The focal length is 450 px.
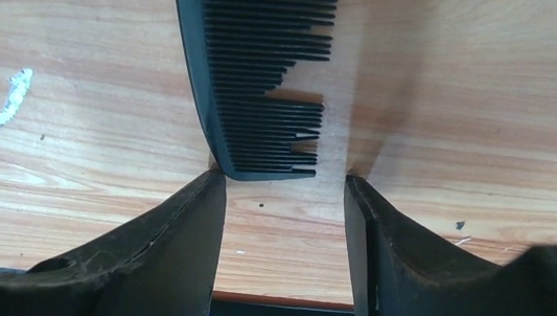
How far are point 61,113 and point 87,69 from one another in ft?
0.070

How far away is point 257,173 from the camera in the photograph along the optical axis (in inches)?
5.67

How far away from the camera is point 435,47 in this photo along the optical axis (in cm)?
10.6

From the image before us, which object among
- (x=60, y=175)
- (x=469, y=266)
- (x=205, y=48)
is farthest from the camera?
(x=60, y=175)

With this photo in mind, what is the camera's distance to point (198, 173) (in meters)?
0.150

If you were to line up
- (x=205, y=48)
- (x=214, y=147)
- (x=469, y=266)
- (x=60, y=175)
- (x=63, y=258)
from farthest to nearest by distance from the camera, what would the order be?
(x=60, y=175), (x=214, y=147), (x=205, y=48), (x=63, y=258), (x=469, y=266)

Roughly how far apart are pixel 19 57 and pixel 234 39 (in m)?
0.058

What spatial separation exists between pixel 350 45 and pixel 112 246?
0.227ft

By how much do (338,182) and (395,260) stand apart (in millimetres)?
74

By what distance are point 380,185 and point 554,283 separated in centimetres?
11.8

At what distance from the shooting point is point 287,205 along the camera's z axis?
161 mm

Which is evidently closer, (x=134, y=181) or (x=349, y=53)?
(x=349, y=53)

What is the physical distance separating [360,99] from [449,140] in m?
0.032

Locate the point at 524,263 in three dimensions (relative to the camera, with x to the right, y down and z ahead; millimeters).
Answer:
(19, 8, 35)

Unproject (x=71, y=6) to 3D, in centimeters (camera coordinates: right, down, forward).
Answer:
(-4.9, -3.6, 10.5)

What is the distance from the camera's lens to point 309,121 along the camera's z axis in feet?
0.419

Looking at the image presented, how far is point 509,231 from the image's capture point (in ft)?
0.543

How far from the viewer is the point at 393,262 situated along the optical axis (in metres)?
0.076

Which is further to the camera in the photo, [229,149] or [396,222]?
[229,149]

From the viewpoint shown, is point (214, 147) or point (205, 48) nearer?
point (205, 48)

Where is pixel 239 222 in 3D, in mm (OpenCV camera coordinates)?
(-14, 24, 171)

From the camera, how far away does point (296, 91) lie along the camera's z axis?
120 mm

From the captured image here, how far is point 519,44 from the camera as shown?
0.104 m
